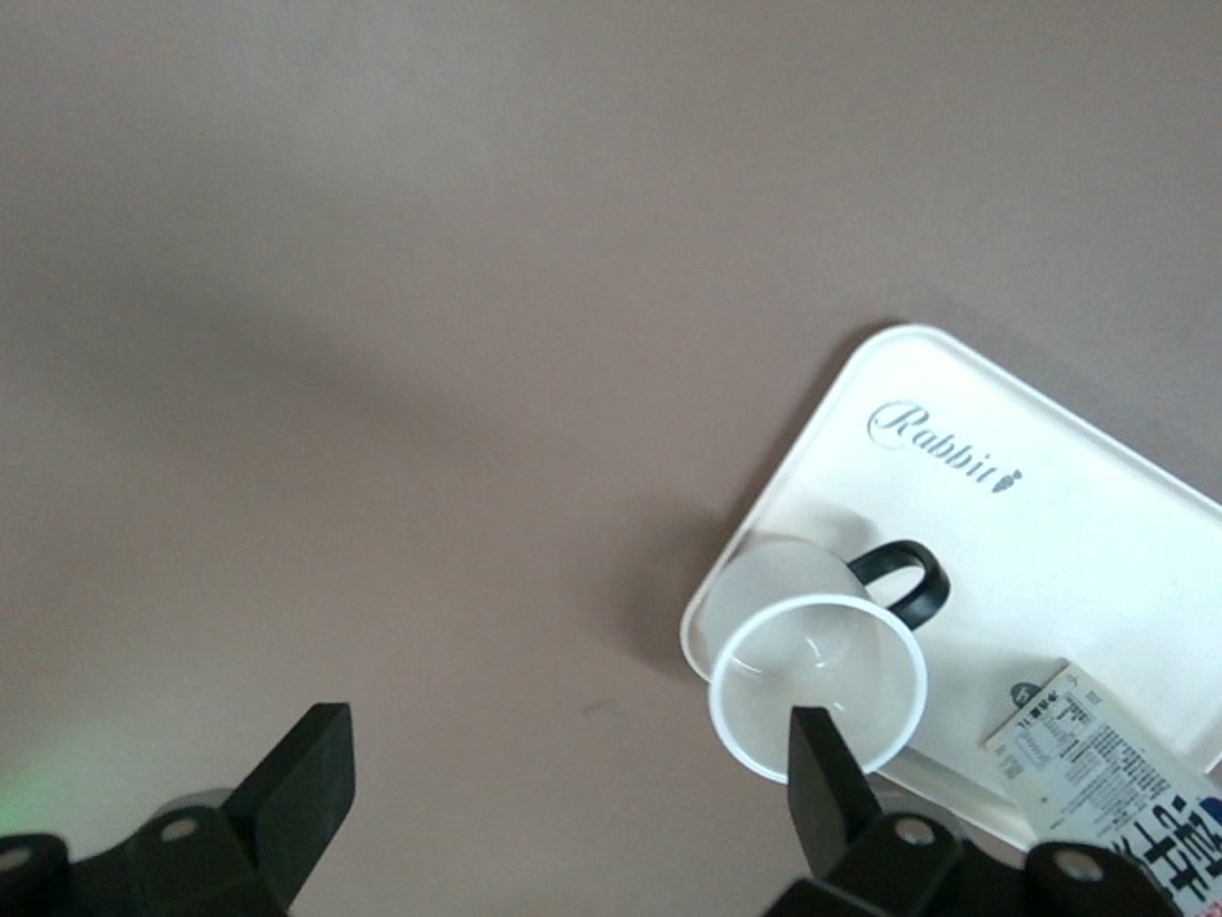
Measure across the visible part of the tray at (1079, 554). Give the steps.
Actual size ≈ 22.3 cm
Opposite edges: (893, 778), (1106, 439)
Apparent size = sqrt((1106 - 893)^2 + (778 - 439)^2) = 400 px
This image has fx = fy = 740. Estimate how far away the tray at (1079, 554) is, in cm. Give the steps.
Distance from the camera = focal length * actual size / apparent size = 740 * 22.3 / 400 = 41.3 cm
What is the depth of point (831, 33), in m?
0.345
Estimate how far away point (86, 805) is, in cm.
45.0
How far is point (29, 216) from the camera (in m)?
0.370
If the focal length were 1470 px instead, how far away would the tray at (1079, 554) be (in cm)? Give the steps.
Distance from the camera = focal length * actual size / apparent size = 1470 * 22.3 / 400 = 82.0 cm
